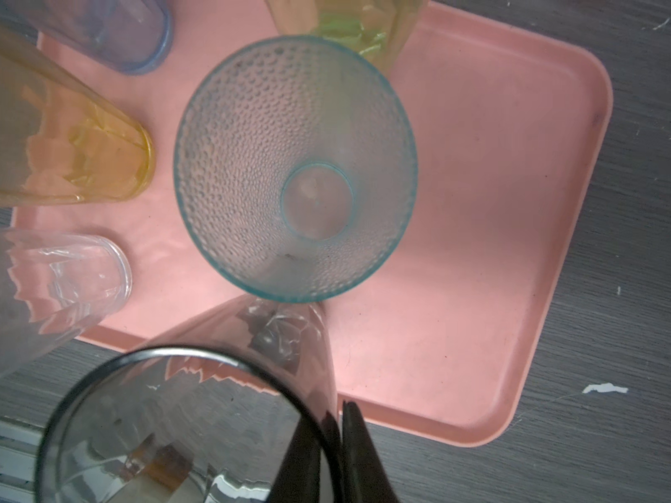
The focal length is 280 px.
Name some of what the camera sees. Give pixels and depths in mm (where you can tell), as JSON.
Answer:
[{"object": "smoky grey glass", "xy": [175, 435]}, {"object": "salmon-pink tray", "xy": [492, 218], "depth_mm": 205}]

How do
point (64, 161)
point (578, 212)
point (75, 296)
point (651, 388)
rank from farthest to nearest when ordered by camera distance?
point (651, 388) → point (578, 212) → point (75, 296) → point (64, 161)

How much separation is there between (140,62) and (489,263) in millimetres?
278

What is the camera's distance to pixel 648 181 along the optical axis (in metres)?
0.205

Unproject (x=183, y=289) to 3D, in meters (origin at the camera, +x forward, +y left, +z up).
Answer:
(0.211, 0.114, -0.027)

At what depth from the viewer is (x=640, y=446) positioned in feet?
0.724

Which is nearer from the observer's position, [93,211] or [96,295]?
[96,295]

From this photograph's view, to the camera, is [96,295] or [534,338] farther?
[534,338]

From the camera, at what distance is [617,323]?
8.40 inches

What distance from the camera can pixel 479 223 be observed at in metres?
0.206

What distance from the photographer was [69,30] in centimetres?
14.7

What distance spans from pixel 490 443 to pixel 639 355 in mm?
129

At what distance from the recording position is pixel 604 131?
0.191 metres

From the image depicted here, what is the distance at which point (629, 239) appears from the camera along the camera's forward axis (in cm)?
20.9

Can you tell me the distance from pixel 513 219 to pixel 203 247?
8.19 inches

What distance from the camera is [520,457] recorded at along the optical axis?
0.730 feet

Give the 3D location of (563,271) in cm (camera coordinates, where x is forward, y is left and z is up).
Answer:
(21.1, -17.1, -1.4)

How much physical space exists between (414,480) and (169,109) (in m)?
0.325
